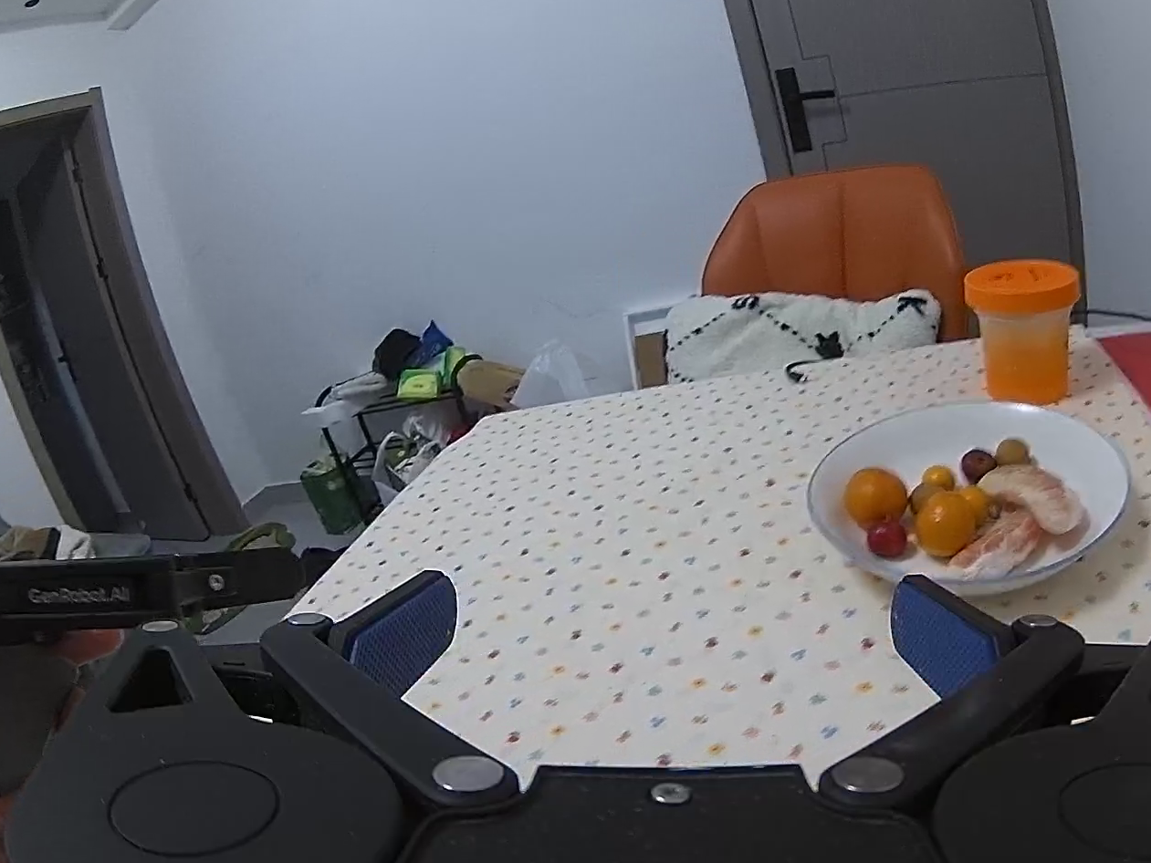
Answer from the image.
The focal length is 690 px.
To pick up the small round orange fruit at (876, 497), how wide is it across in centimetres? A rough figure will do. It's about 4 cm across.
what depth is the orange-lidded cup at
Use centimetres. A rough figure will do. About 49 cm.
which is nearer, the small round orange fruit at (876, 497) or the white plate The small round orange fruit sits closer.
